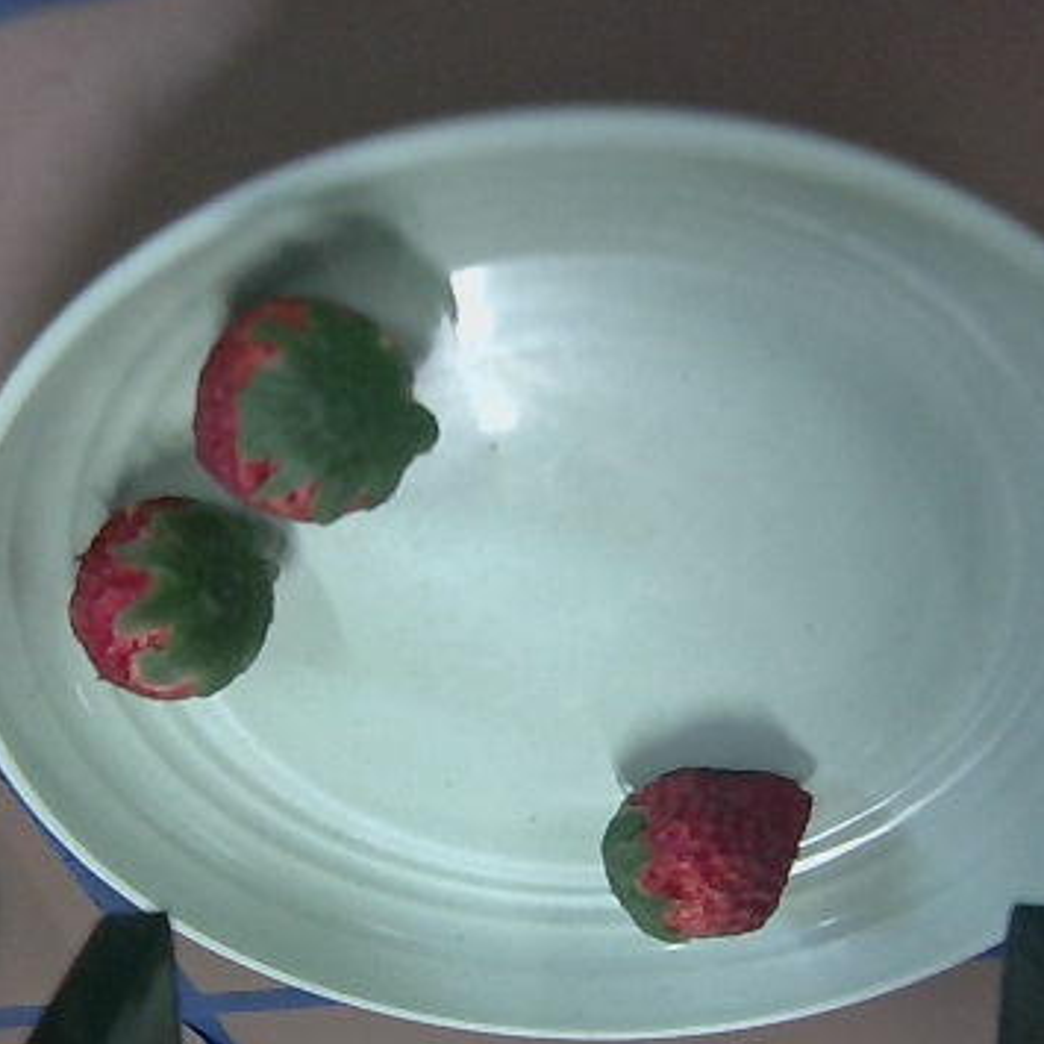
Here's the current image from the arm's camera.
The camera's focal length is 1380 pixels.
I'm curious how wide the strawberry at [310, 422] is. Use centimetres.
3.0 centimeters.

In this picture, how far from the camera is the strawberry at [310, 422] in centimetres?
17.6 centimeters.

